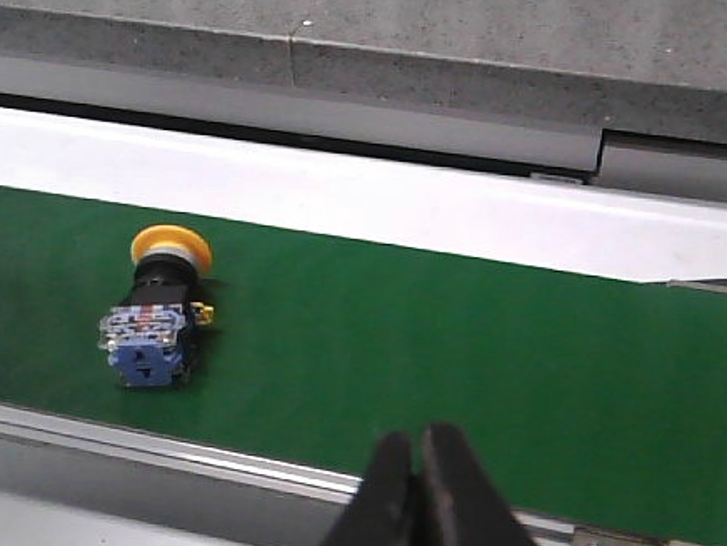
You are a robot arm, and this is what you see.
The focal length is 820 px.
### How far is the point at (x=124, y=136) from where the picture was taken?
679 mm.

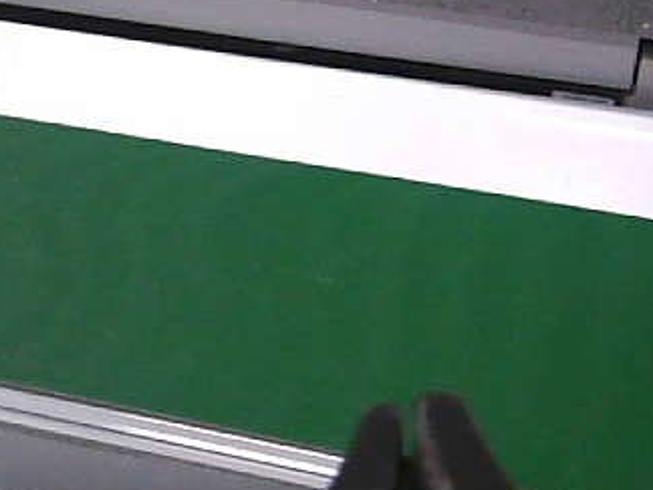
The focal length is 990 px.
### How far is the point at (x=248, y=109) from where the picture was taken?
619 mm.

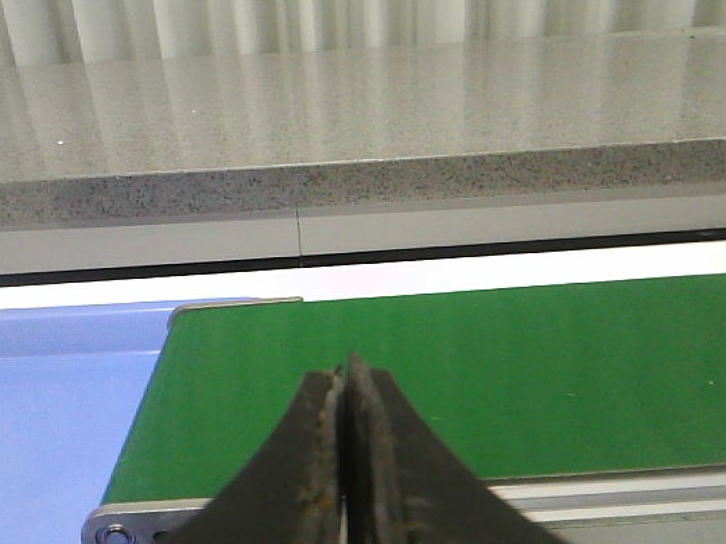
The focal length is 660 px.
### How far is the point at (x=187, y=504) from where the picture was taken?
255 mm.

